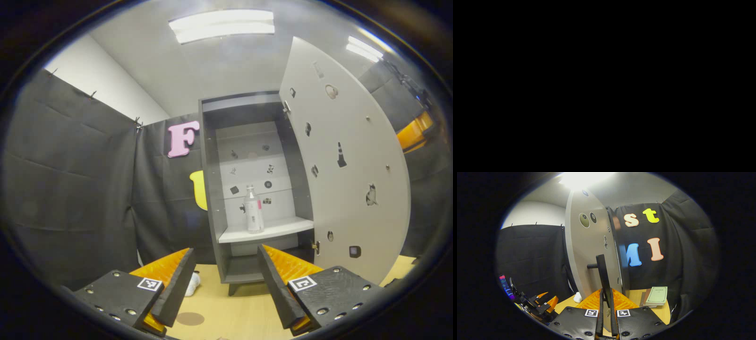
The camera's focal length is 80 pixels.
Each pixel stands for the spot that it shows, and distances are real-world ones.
**Question:** How long would a straight line from pixel (x=562, y=283) to pixel (x=640, y=243) be? Roughly is fine.
**Answer:** Around 116 cm.

**Question:** camera to the handle at (x=602, y=274) distance pls
Roughly is fine.
**Answer:** Around 11 cm.

**Question:** Under 29 cm from the camera, pixel (x=543, y=247)? Write 1 for yes and 0 for no.
**Answer:** 0

**Question:** Out of pixel (x=640, y=243) and pixel (x=598, y=238), which is closer in?
**Answer:** Pixel (x=598, y=238).

**Question:** Work out how far pixel (x=654, y=230) is from the camera's viewpoint. Roughly is fine.
**Answer:** Around 71 cm.

**Question:** Who's closer to the camera, pixel (x=658, y=249) or pixel (x=562, y=283)?
**Answer:** Pixel (x=658, y=249).

**Question:** Tell me the distance from the camera to pixel (x=648, y=231). Roughly is fine.
**Answer:** Around 73 cm.

